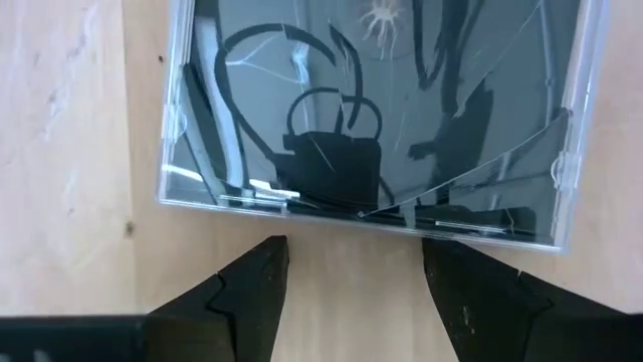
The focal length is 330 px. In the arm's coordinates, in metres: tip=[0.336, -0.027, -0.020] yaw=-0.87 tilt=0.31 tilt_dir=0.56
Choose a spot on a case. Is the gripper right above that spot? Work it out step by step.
Case: at (387, 115)
Going straight down, the gripper lands at: (354, 240)
Offset right in the picture ≈ 0.010 m
Offset up in the picture ≈ 0.041 m
Picture right, in the arm's axes = (cos(yaw), sin(yaw)) = (cos(-0.87), sin(-0.87)) = (0.645, -0.764)
Picture up, in the arm's axes = (-sin(yaw), cos(yaw)) = (0.764, 0.645)
Move = offset right · picture right + offset up · picture up = 0.010 · (0.645, -0.764) + 0.041 · (0.764, 0.645) = (0.038, 0.019) m
Goal = tip + move = (0.336, -0.027) + (0.038, 0.019) = (0.374, -0.008) m
Length of the move = √(0.038² + 0.019²) = 0.042 m
Lined up (within 0.02 m)? 0.042 ≥ 0.02, so no
